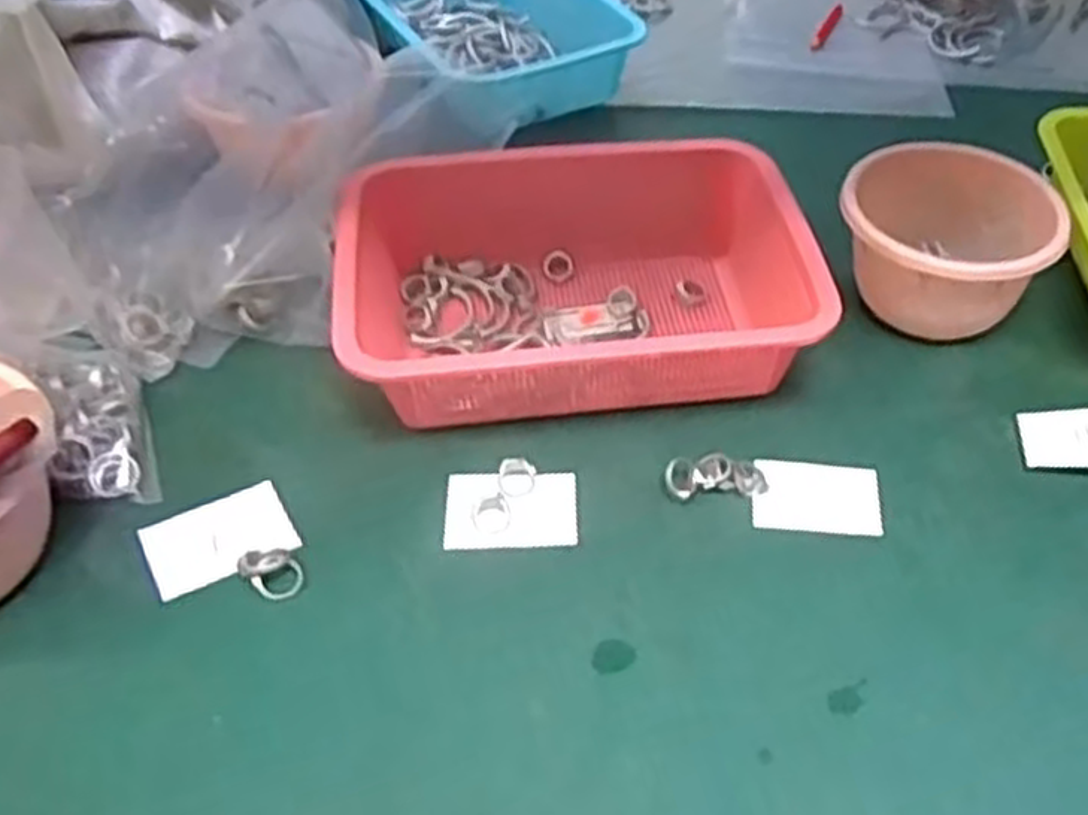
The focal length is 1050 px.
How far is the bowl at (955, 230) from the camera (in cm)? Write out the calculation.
Endpoints: (842, 215), (1070, 217)
Real span ≈ 16.0 cm
Span in pixels = √((1070 − 842)² + (217 − 215)²) = 228 px
Distance from the camera = focal length × real span / span in pixels = 1050 × 16.0 / 228 = 73.7 cm
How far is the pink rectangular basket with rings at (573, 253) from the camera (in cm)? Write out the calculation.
Endpoints: (331, 311), (827, 259)
Real span ≈ 33.6 cm
Span in pixels = √((827 − 331)² + (311 − 259)²) = 499 px
Distance from the camera = focal length × real span / span in pixels = 1050 × 33.6 / 499 = 70.7 cm
